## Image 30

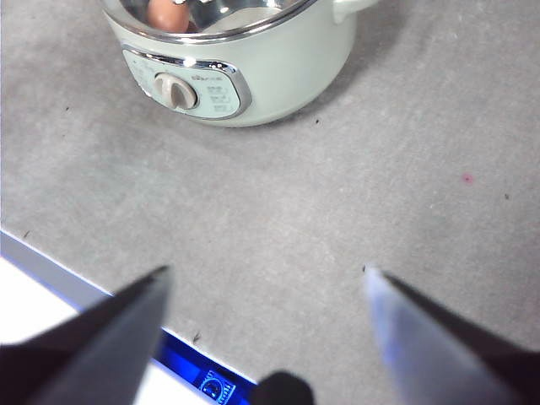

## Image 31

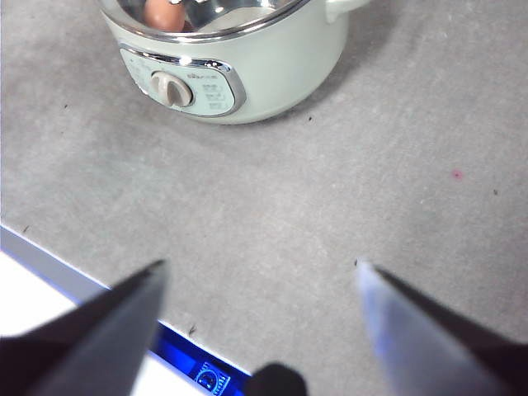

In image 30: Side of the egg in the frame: left.
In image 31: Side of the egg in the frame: left.
